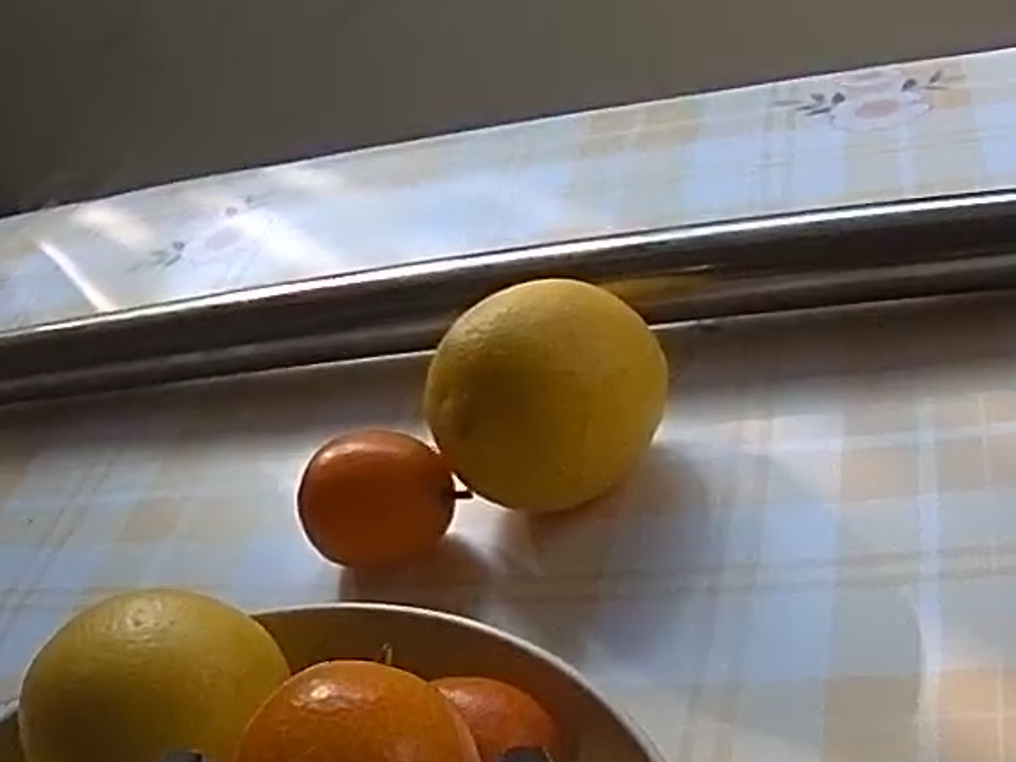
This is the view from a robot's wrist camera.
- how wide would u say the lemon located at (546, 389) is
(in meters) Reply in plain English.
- It measures about 0.063 metres.
